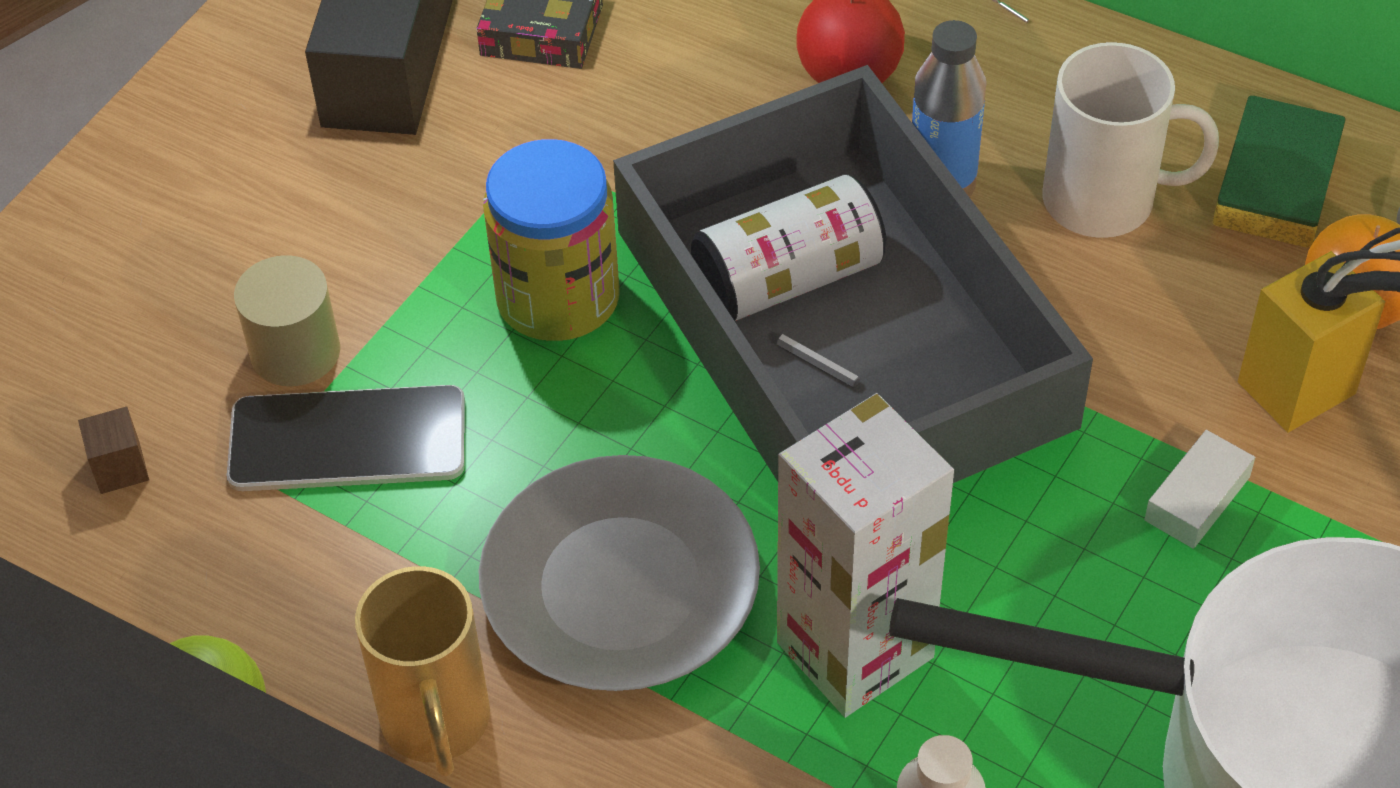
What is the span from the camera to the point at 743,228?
1628mm

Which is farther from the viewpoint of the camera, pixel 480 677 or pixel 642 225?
pixel 642 225

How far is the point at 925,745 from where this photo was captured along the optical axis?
4.360 feet

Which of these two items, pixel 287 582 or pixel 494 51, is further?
pixel 494 51

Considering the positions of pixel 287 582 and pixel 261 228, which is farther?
pixel 261 228

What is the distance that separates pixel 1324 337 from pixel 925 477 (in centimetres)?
34.0

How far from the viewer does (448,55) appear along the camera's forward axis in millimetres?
1833

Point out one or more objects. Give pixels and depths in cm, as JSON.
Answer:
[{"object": "mug", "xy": [429, 689], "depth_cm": 138.0}, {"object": "block", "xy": [1199, 488], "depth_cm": 154.5}]

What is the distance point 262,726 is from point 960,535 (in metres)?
0.771

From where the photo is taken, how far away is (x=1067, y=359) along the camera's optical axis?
1.546 metres

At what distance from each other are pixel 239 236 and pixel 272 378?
0.460ft

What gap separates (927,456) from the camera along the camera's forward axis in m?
1.345

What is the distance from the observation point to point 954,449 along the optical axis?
1549 millimetres

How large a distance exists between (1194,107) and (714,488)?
1.402 ft

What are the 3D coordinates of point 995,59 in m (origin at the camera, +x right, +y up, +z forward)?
(0.223, 0.253, 1.819)

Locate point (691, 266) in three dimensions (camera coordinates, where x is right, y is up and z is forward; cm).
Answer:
(-0.6, 8.5, 160.0)

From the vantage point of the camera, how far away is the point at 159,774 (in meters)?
0.927

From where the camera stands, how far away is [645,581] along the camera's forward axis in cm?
153.4
